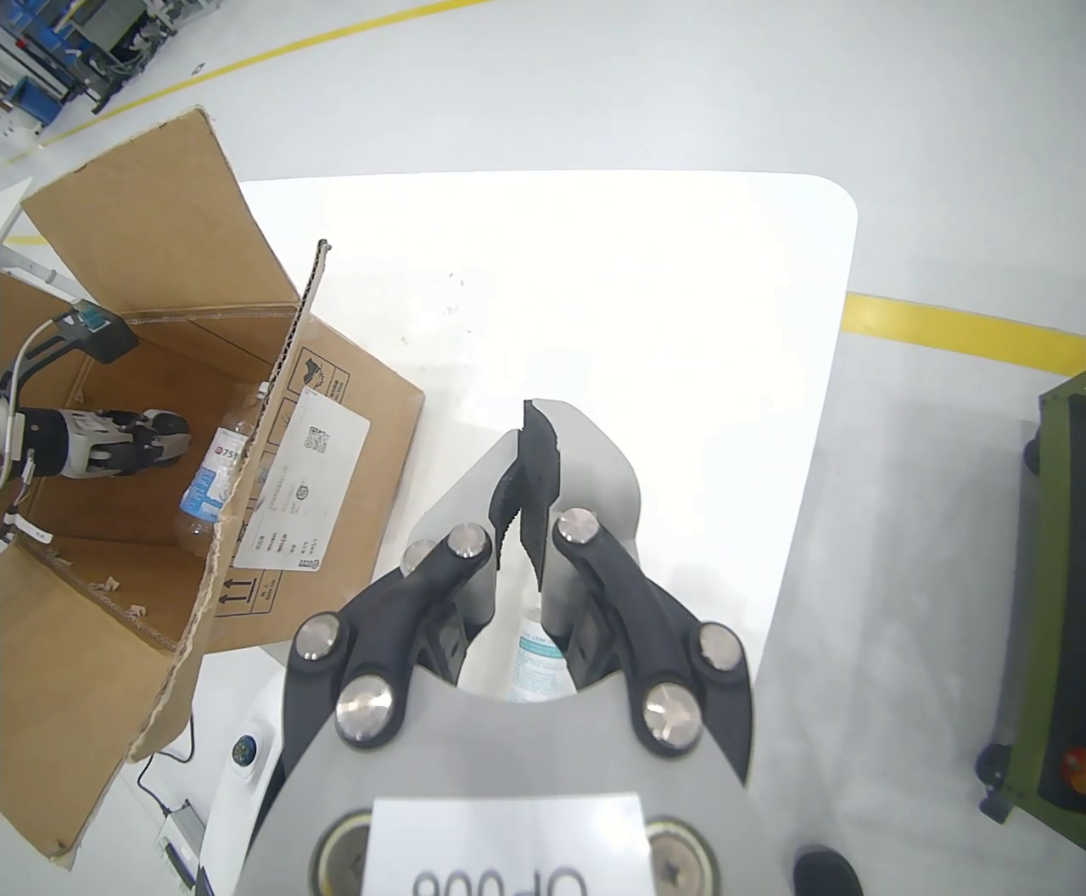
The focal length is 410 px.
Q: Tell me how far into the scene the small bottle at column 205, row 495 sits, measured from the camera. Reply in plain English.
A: The small bottle at column 205, row 495 is at a depth of 0.401 metres.
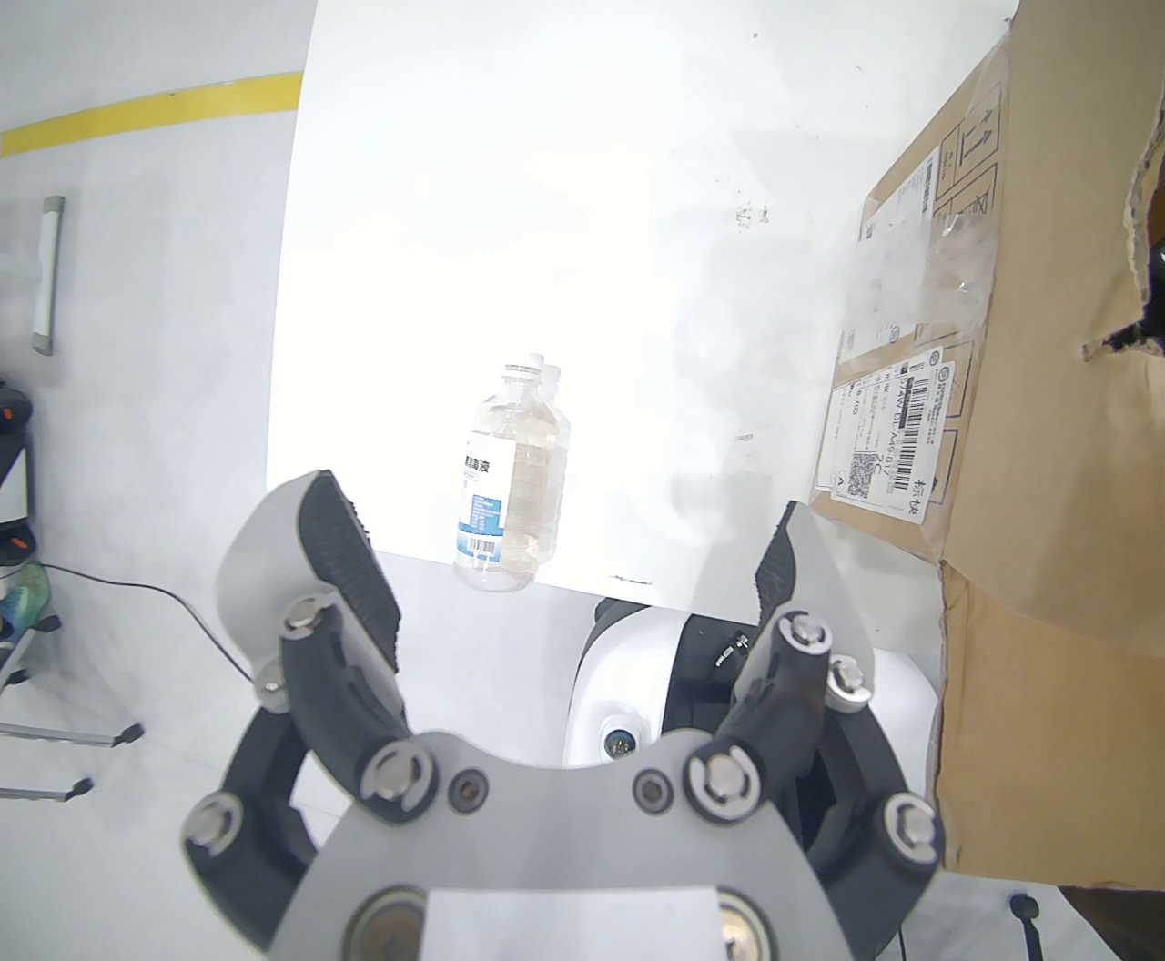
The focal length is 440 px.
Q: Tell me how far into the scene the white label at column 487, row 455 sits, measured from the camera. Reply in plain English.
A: The white label at column 487, row 455 is at a depth of 0.312 metres.
